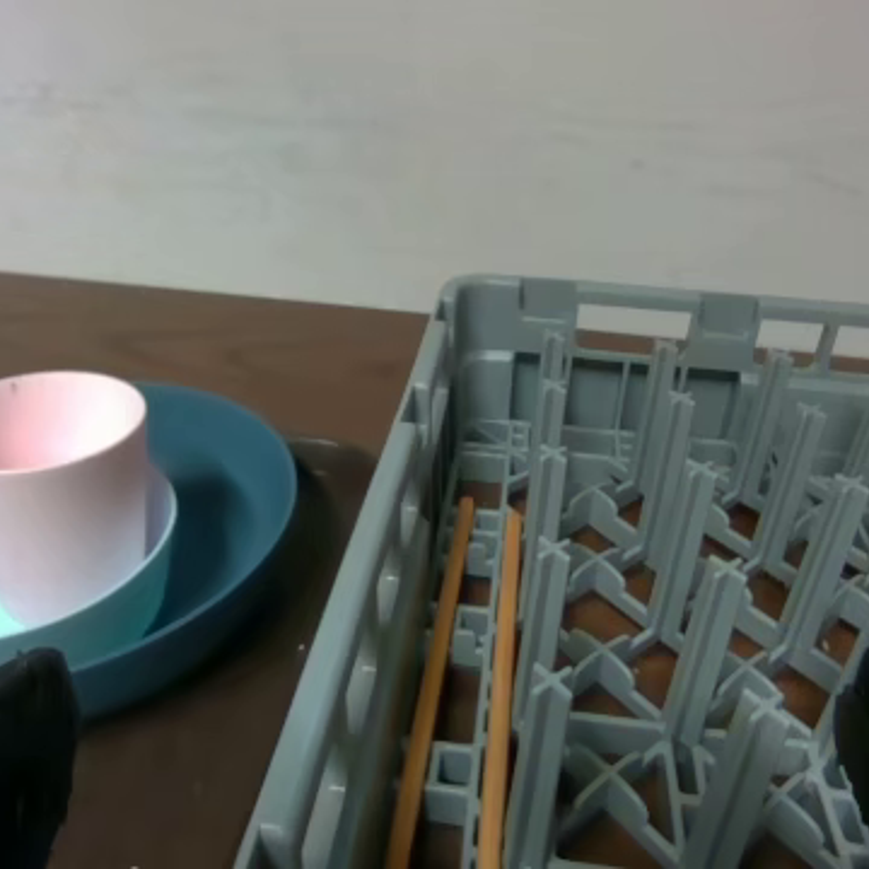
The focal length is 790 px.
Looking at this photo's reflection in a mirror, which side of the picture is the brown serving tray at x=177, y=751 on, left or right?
right

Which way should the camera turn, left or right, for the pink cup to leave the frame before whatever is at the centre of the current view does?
right

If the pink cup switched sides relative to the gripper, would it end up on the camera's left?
no

